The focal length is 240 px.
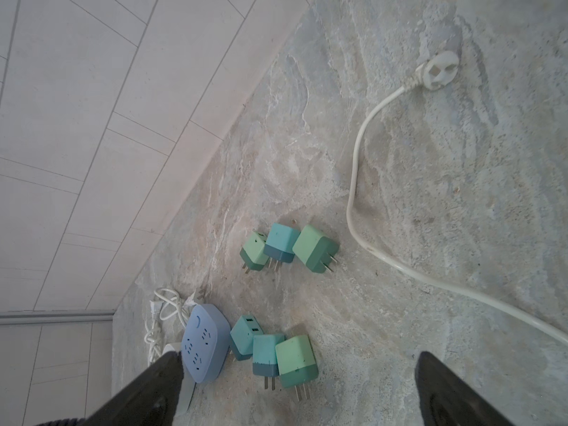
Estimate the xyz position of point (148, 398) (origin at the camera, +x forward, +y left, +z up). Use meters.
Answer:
(0.071, 0.041, -0.053)

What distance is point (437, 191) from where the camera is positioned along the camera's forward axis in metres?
0.233

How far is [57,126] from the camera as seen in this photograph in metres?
0.469

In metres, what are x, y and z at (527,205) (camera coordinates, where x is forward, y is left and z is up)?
(0.186, -0.196, 0.006)

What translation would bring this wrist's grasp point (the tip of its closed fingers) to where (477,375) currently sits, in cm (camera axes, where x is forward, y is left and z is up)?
(8.7, -15.4, -6.5)

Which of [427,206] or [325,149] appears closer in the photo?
[427,206]

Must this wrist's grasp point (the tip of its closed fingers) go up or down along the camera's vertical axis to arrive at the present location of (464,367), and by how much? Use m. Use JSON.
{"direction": "down", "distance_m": 0.063}

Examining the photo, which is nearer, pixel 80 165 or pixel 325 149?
pixel 325 149

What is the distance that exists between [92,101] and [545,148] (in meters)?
0.640

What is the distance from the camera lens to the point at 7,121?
1.440 ft

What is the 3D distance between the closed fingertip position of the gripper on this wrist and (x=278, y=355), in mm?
222

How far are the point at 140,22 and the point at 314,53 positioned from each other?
0.946ft

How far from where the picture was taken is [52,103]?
1.463 ft

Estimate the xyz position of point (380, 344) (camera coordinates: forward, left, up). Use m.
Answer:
(0.232, -0.099, -0.126)

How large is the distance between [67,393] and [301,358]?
0.828m

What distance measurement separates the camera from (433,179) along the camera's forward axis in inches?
9.40

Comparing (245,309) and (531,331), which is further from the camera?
(245,309)

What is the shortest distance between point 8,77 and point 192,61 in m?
0.276

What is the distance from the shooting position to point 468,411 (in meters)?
0.059

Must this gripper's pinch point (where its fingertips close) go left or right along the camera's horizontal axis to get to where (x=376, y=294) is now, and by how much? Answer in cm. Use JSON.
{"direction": "right", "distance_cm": 9.7}

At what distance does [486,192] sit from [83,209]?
2.490 ft

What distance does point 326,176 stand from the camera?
1.097 ft

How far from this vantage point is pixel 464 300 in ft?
0.645

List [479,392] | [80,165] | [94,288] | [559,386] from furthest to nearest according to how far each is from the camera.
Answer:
1. [94,288]
2. [80,165]
3. [479,392]
4. [559,386]

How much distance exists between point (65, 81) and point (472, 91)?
1.953 ft

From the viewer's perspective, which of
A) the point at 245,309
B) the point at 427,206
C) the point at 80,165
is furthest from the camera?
the point at 80,165

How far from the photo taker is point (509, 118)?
0.686 feet
